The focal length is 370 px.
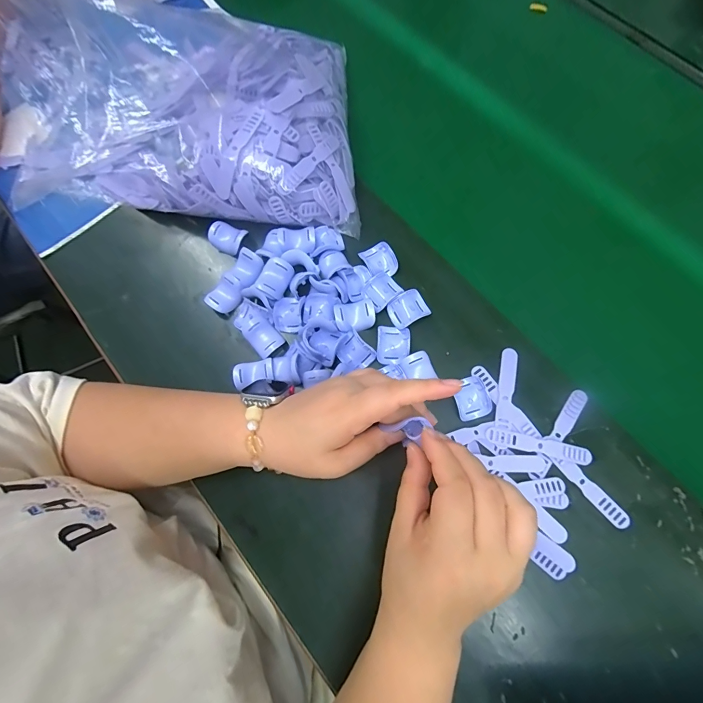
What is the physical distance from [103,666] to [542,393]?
371mm

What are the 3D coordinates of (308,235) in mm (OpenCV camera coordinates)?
(-45, -123, 393)

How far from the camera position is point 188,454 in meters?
0.29

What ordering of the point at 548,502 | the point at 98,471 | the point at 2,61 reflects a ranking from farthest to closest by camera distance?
the point at 2,61
the point at 548,502
the point at 98,471

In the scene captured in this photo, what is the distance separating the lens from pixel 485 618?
1.008 ft

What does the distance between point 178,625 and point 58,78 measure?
55.6 cm

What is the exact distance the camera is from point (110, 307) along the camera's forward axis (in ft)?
1.31

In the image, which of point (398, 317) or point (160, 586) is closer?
point (160, 586)

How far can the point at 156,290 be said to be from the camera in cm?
40.2

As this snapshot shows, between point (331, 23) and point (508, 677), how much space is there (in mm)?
980

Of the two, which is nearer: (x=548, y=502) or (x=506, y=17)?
(x=548, y=502)

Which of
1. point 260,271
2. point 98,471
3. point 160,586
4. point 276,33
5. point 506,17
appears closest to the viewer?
point 160,586

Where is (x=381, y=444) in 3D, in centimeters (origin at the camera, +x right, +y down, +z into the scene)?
(2.2, 6.9, 27.8)

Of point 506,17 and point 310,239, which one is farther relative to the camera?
point 506,17

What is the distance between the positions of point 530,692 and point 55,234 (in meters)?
0.64

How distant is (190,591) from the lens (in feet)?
0.82

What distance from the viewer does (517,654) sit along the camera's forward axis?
0.982 ft

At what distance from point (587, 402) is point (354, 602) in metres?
0.27

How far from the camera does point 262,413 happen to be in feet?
0.94

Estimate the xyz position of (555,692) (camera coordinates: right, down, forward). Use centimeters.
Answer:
(15.9, 26.6, 29.1)

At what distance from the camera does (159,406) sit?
0.31 metres

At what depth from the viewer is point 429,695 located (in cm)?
22.7

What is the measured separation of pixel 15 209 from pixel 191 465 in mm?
365
